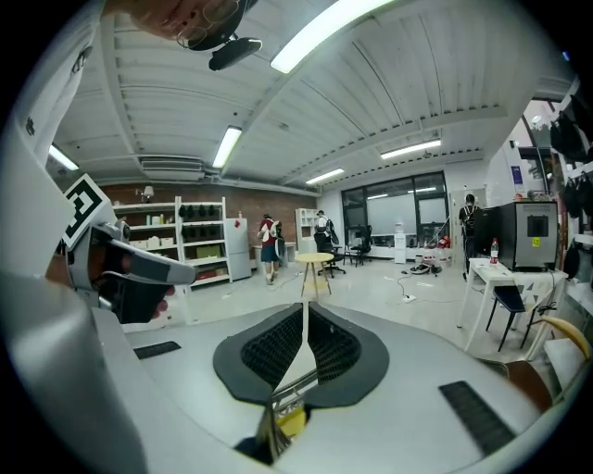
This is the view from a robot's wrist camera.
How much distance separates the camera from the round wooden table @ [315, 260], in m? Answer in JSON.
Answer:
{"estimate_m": 1.91}
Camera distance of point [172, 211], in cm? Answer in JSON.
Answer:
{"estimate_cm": 259}
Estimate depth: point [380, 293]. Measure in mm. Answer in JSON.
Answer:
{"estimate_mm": 2051}
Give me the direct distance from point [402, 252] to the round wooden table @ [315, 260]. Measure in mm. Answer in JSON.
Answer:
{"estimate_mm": 2925}
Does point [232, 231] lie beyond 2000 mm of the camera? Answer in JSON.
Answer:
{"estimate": true}
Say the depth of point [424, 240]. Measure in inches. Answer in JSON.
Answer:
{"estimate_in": 128}
